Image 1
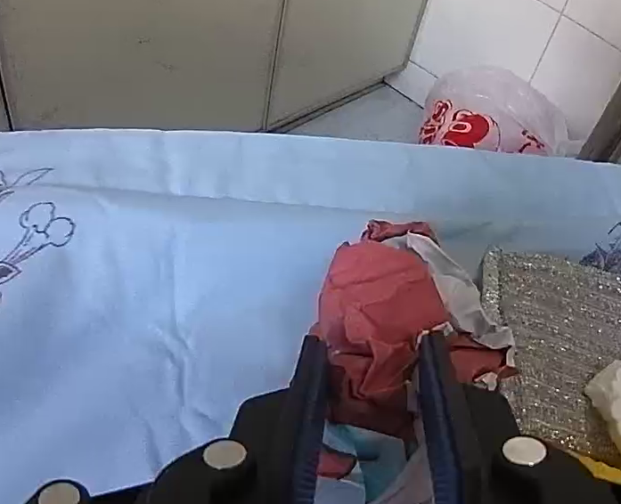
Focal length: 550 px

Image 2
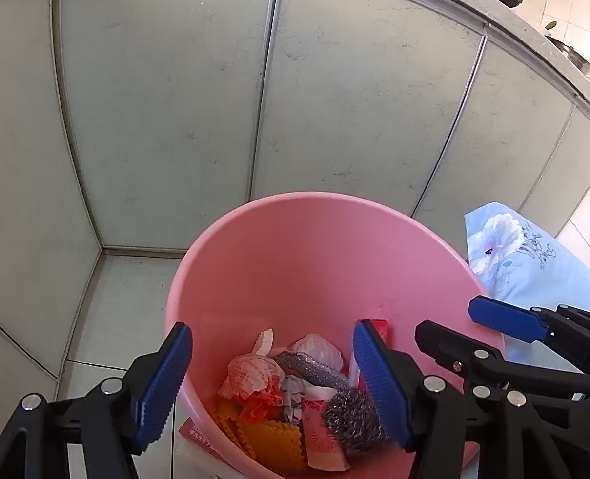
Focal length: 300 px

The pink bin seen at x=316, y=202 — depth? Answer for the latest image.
approx. 24.4 centimetres

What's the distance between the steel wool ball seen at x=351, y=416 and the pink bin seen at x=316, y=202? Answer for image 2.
approx. 18.9 centimetres

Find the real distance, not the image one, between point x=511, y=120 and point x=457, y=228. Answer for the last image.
approx. 34.4 centimetres

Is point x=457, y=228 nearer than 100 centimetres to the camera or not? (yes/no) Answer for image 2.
yes

